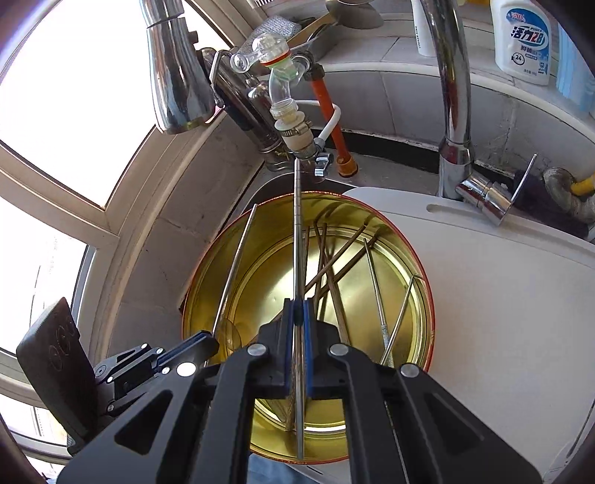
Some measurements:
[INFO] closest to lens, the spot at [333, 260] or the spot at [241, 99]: spot at [333, 260]
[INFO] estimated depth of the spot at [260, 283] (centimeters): 31.3
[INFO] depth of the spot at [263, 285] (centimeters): 31.1
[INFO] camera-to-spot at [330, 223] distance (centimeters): 28.5
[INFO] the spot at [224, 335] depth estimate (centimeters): 29.1
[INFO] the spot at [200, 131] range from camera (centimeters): 38.2
